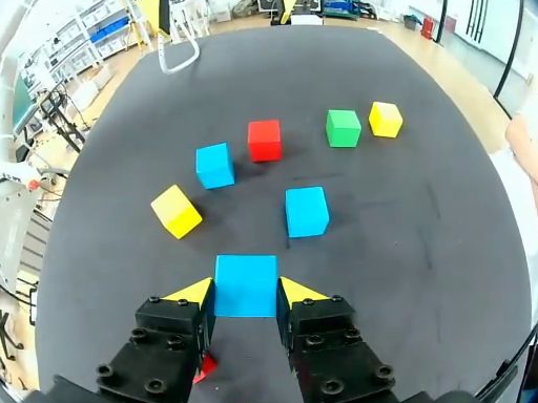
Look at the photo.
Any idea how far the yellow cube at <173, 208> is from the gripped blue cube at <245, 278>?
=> roughly 11 centimeters
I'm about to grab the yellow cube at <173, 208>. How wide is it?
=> roughly 3 centimeters
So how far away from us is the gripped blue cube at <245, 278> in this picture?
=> roughly 9 centimeters
